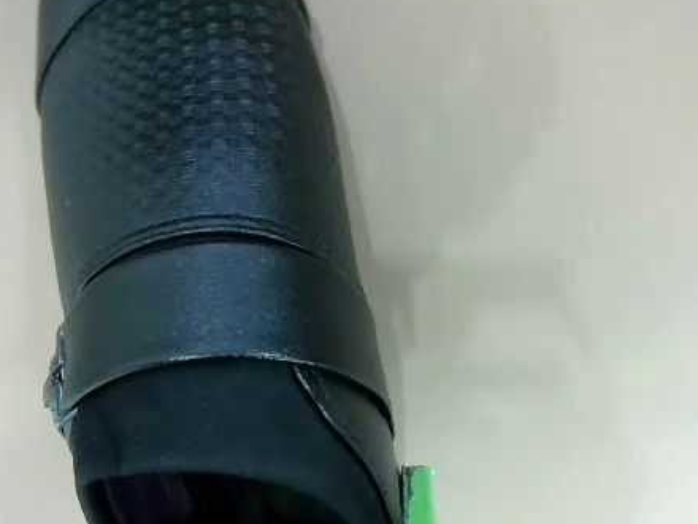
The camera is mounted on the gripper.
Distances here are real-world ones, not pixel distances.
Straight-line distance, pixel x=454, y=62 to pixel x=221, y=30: 8 cm.
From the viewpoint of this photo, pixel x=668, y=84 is 17 cm away.
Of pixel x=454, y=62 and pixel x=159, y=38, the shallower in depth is pixel x=159, y=38.
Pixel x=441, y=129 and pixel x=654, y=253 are 9 cm apart.
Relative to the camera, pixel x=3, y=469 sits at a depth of 20 cm.
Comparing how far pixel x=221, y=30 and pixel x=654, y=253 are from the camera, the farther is pixel x=654, y=253.
